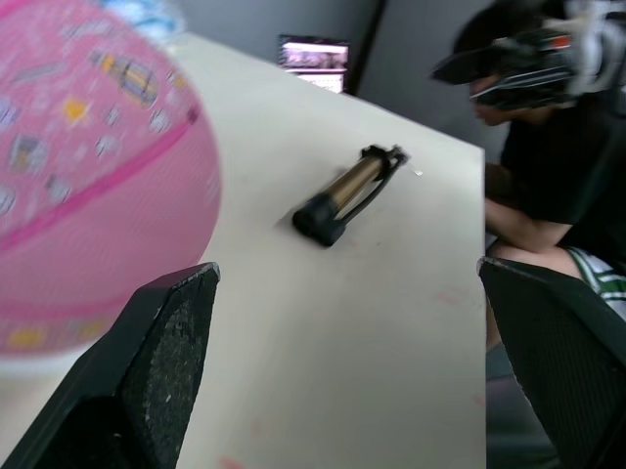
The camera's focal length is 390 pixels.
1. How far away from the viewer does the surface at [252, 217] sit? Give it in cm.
It's about 35.2 cm away.
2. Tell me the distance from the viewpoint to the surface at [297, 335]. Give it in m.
Approximately 0.258 m.
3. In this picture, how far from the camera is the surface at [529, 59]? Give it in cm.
About 25.2 cm.
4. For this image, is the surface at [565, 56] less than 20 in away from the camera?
Yes.
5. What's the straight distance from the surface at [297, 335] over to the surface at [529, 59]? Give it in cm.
My estimate is 23.9 cm.
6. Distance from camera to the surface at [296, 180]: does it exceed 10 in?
Yes.
